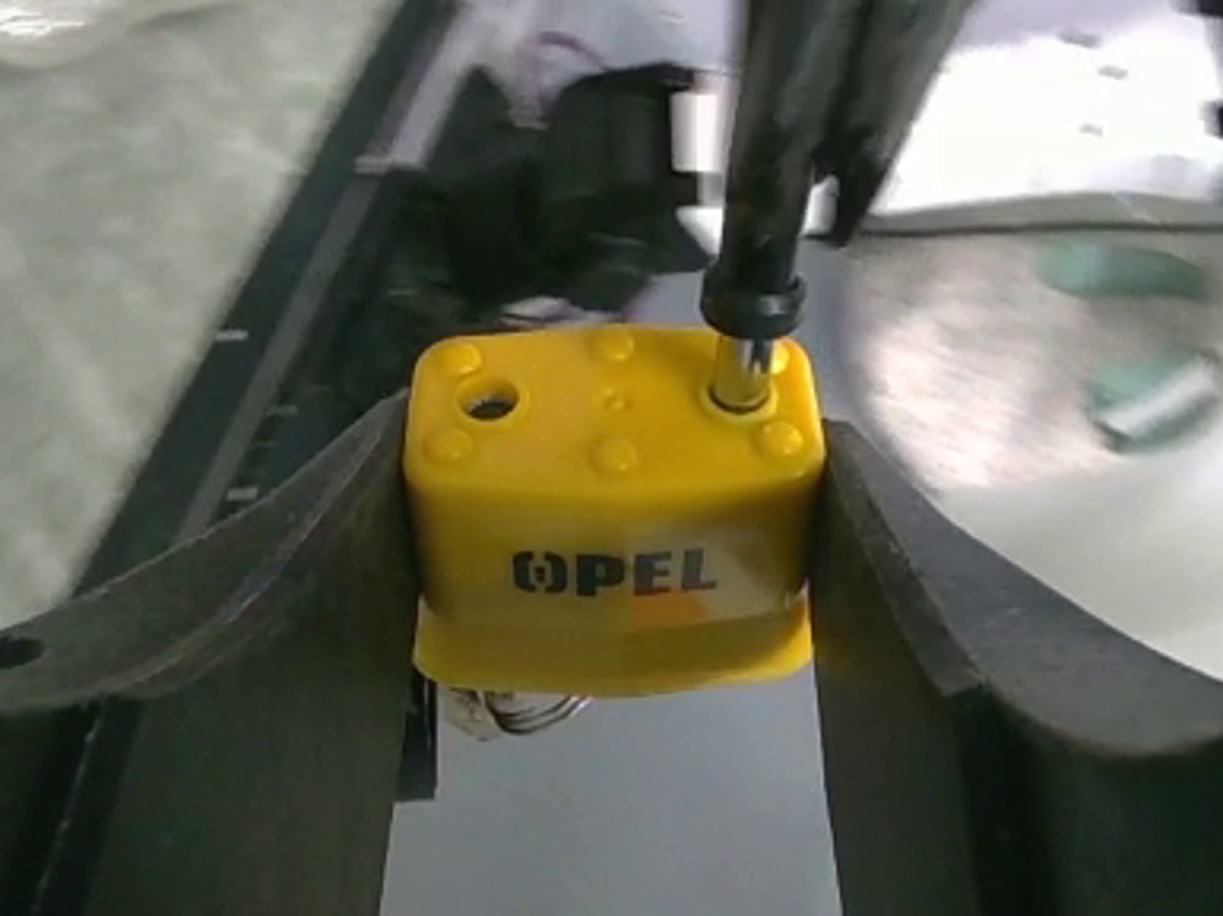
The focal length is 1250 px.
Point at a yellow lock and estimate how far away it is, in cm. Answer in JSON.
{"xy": [609, 521], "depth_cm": 12.4}
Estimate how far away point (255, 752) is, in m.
0.08
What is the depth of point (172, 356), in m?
0.45
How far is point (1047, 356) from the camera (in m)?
0.90
